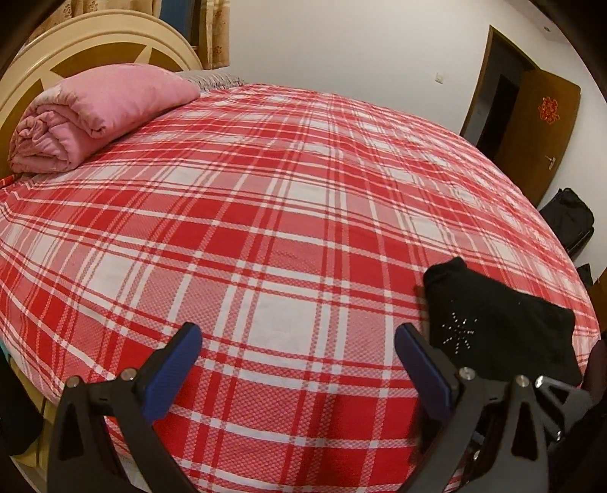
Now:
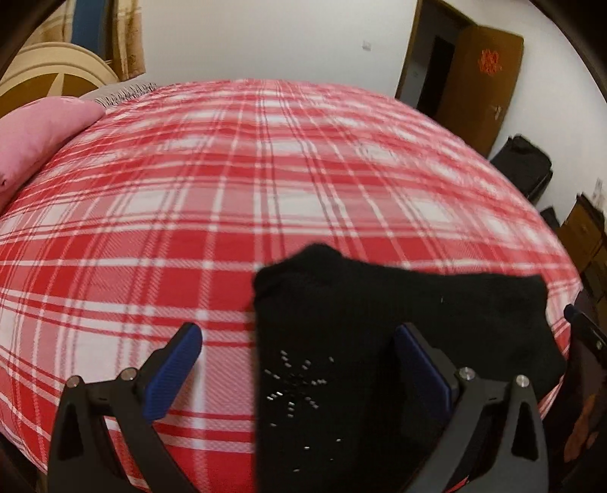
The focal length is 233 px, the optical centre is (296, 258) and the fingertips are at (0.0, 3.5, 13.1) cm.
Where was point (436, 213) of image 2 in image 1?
[507, 253]
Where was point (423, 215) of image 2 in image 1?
[500, 253]
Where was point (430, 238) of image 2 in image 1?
[505, 271]
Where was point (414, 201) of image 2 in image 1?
[494, 241]
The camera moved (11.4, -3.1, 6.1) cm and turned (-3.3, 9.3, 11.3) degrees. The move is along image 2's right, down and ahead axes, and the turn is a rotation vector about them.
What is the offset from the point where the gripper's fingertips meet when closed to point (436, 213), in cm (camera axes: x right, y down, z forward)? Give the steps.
Match in image 1: (507, 253)
Lens distortion: too large to triangulate
Depth ≈ 26.3 cm
Right of the camera ≈ 18.5 cm
Down from the camera ≈ -6.0 cm
From the fingertips = (right, down, depth) - fingertips = (18.5, -6.0, 26.3) - (0.0, 3.5, 13.1) = (18.5, -9.5, 13.2) cm
Between the fingers? no
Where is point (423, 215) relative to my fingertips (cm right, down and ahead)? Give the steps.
Match in image 1: (500, 253)
Lens distortion: too large to triangulate
Depth ≈ 25.4 cm
Right of the camera ≈ 15.7 cm
Down from the camera ≈ -5.4 cm
From the fingertips = (right, down, depth) - fingertips = (15.7, -5.4, 25.4) - (0.0, 3.5, 13.1) = (15.7, -8.9, 12.3) cm
Between the fingers? no
